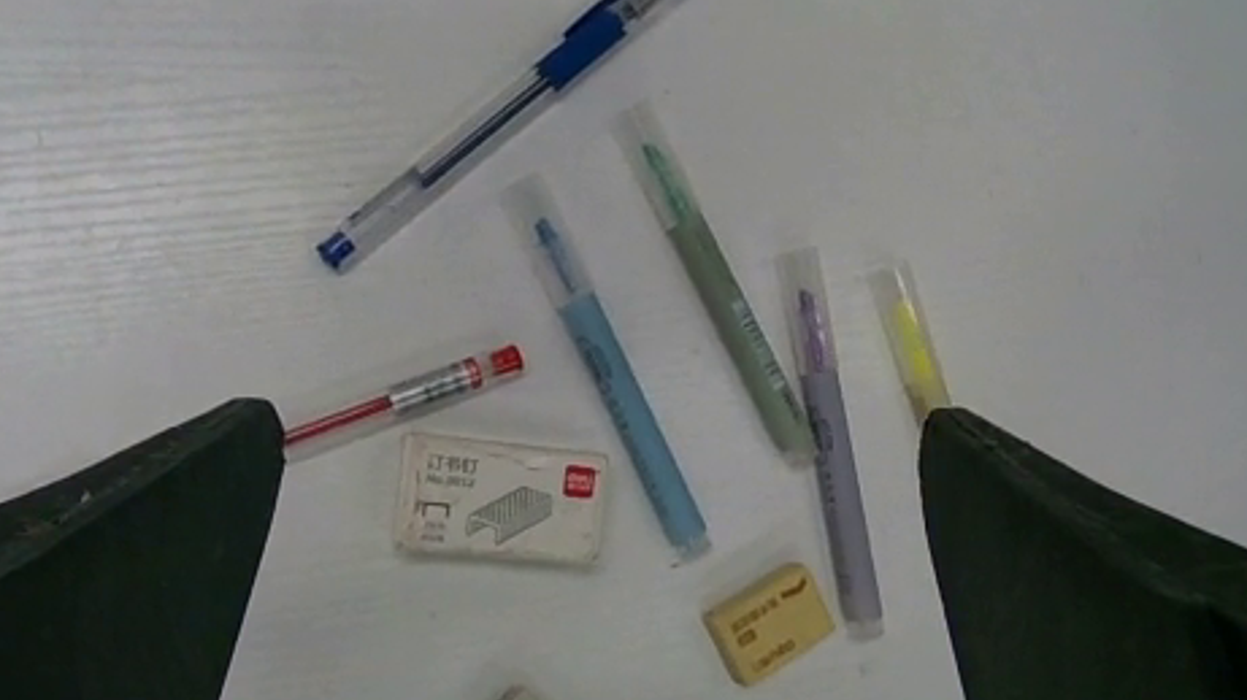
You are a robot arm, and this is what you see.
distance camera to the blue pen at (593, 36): 0.317 m
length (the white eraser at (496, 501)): 0.054 m
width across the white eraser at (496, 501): 0.030 m
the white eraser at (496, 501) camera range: 0.279 m
